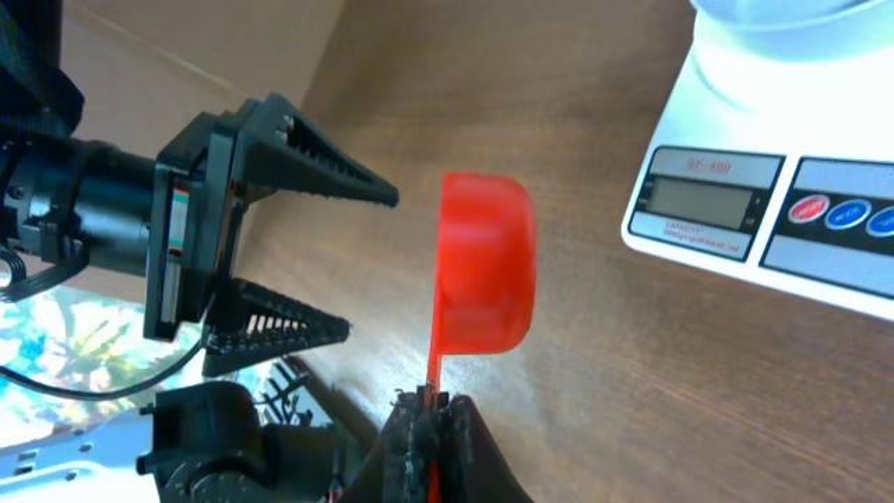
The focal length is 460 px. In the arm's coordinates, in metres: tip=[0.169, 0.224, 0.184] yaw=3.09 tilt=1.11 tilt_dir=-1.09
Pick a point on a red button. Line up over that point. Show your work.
Red button: pixel (812, 207)
Where the gripper would land: (733, 450)
Error right in the picture ≈ 0.063 m
Error up in the picture ≈ 0.101 m
Picture right, in the arm's axes = (cos(yaw), sin(yaw)) = (cos(3.09), sin(3.09)) = (-0.999, 0.052)
Picture up, in the arm's axes = (-sin(yaw), cos(yaw)) = (-0.052, -0.999)
Move = error right × picture right + error up × picture up = 0.063 × (-0.999, 0.052) + 0.101 × (-0.052, -0.999) = (-0.068, -0.098) m
New position = tip + move = (0.169, 0.224) + (-0.068, -0.098) = (0.101, 0.126) m
Length of the move = √((-0.068)² + (-0.098)²) = 0.119 m
Lined up to begin with (within 0.02 m)? 0.119 ≥ 0.02, so no
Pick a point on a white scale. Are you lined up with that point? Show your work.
White scale: pixel (761, 204)
Where the gripper would land: (733, 450)
Error right in the picture ≈ 0.045 m
Error up in the picture ≈ 0.110 m
Picture right, in the arm's axes = (cos(yaw), sin(yaw)) = (cos(3.09), sin(3.09)) = (-0.999, 0.052)
Picture up, in the arm's axes = (-sin(yaw), cos(yaw)) = (-0.052, -0.999)
Move = error right × picture right + error up × picture up = 0.045 × (-0.999, 0.052) + 0.110 × (-0.052, -0.999) = (-0.051, -0.108) m
New position = tip + move = (0.169, 0.224) + (-0.051, -0.108) = (0.118, 0.116) m
Length of the move = √((-0.051)² + (-0.108)²) = 0.119 m
Lined up (within 0.02 m)? 0.119 ≥ 0.02, so no
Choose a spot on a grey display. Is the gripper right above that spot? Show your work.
Grey display: pixel (713, 204)
Where the gripper would land: (733, 450)
Error right in the picture ≈ 0.025 m (as if seen from straight overhead; perspective puts the point's pixel left of the landing spot)
Error up in the picture ≈ 0.119 m
Picture right, in the arm's axes = (cos(yaw), sin(yaw)) = (cos(3.09), sin(3.09)) = (-0.999, 0.052)
Picture up, in the arm's axes = (-sin(yaw), cos(yaw)) = (-0.052, -0.999)
Move = error right × picture right + error up × picture up = 0.025 × (-0.999, 0.052) + 0.119 × (-0.052, -0.999) = (-0.031, -0.118) m
New position = tip + move = (0.169, 0.224) + (-0.031, -0.118) = (0.138, 0.106) m
Length of the move = √((-0.031)² + (-0.118)²) = 0.122 m
Lined up (within 0.02 m)? 0.122 ≥ 0.02, so no
